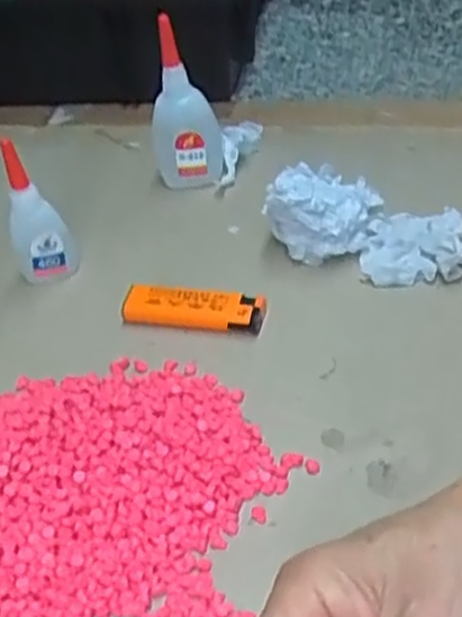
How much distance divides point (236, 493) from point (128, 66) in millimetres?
431

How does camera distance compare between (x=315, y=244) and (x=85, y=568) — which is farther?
(x=315, y=244)

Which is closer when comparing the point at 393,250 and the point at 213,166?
the point at 393,250

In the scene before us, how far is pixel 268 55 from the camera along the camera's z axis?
0.741 m

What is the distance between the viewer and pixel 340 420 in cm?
38.9

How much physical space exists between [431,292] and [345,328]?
5.9cm

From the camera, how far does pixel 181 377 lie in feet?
1.402

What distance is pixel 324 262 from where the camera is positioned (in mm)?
480

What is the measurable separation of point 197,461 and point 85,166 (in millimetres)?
311

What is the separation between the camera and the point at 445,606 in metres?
0.207

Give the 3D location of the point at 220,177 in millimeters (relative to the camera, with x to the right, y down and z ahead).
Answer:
(-6, -90, 566)

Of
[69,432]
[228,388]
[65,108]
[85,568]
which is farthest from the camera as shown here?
[65,108]

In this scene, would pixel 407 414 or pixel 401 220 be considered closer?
pixel 407 414

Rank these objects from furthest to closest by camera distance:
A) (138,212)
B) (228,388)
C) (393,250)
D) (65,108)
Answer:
(65,108)
(138,212)
(393,250)
(228,388)

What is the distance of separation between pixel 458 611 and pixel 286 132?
0.466 meters

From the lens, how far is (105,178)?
0.591 m

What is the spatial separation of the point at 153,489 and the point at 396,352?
0.155m

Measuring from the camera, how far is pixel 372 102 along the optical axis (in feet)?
2.146

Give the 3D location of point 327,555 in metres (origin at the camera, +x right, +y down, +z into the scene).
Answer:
(0.029, 0.074, 0.229)

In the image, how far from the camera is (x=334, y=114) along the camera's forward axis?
62.7cm

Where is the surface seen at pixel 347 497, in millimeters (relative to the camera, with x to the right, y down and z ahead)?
(54, 88, 355)

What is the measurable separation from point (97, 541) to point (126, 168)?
33.2 centimetres

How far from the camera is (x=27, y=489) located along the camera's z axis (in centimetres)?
35.8
